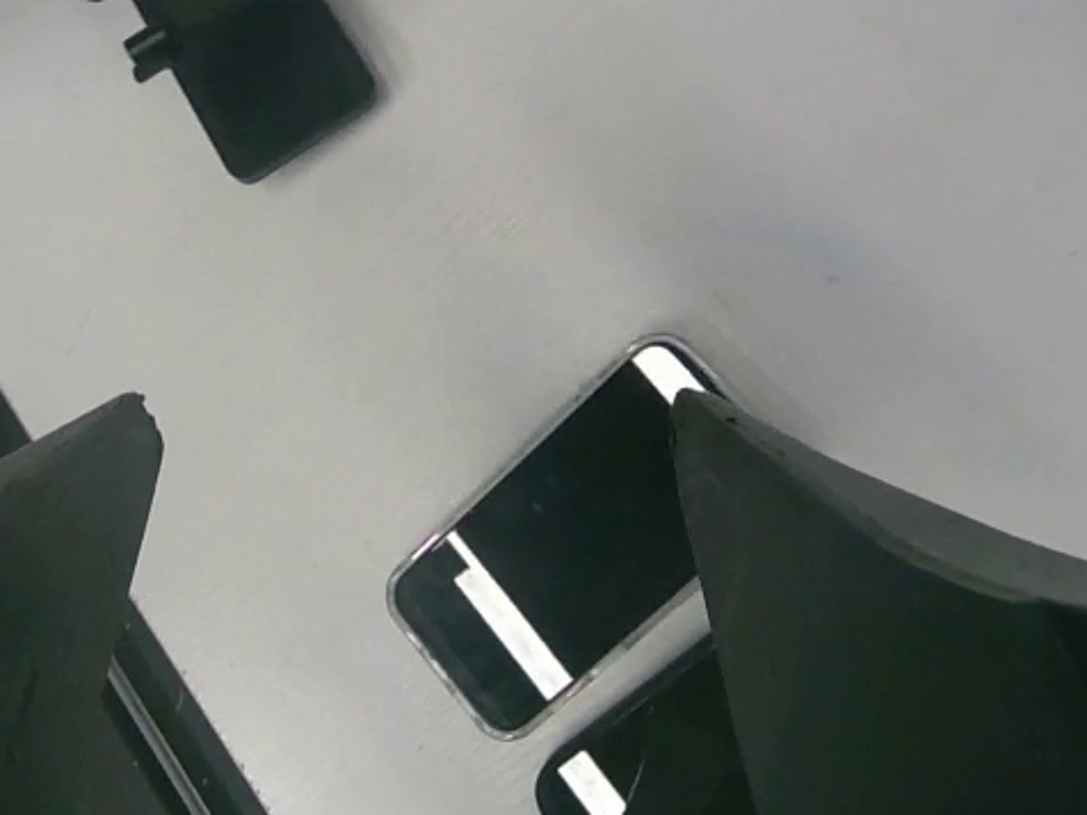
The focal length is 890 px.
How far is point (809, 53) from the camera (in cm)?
31.7
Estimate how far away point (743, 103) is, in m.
0.323
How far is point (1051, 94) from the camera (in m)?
0.291
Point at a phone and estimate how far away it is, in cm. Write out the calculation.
Location: (569, 555)
Opposite edges: (516, 464), (656, 614)
Size in the image = sqrt((656 - 516)**2 + (614 - 464)**2) = 205 px
True size ~ 7.1 cm
Distance from the camera = focal length * true size / size in the image = 890 * 7.1 / 205 = 30.8 cm
